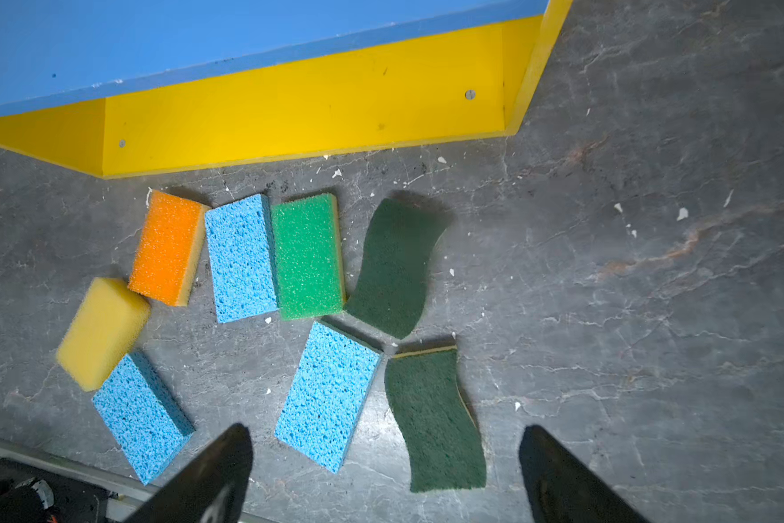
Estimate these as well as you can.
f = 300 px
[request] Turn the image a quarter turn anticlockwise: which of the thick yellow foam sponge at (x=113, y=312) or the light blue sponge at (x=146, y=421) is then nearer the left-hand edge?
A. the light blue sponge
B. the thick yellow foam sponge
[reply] B
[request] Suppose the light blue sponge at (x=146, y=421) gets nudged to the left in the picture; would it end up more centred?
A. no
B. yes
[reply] A
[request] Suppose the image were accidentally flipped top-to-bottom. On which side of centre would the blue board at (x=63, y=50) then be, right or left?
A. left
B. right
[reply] A
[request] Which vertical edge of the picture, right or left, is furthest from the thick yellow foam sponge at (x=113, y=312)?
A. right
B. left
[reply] A
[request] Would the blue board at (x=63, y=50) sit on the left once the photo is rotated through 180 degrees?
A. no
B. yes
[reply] A
